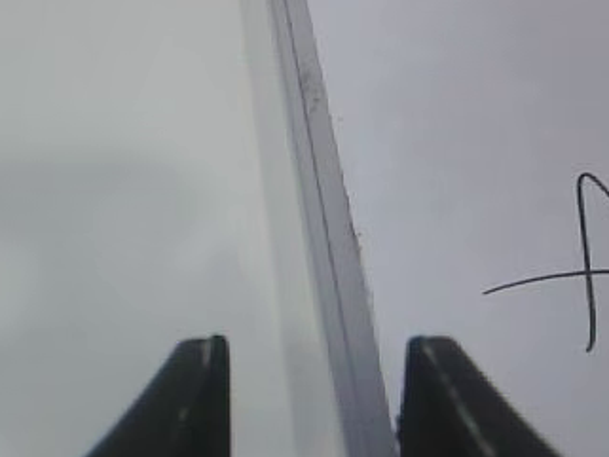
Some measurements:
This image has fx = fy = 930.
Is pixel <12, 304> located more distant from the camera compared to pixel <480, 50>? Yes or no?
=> No.
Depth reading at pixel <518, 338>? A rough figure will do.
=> 38 centimeters.
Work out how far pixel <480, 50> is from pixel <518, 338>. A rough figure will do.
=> 17 centimeters.
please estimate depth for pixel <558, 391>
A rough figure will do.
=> 37 centimeters.
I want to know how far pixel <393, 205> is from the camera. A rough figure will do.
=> 42 centimeters.
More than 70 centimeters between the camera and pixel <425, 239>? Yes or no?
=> No.
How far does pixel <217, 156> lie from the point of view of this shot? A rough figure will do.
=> 45 centimeters.
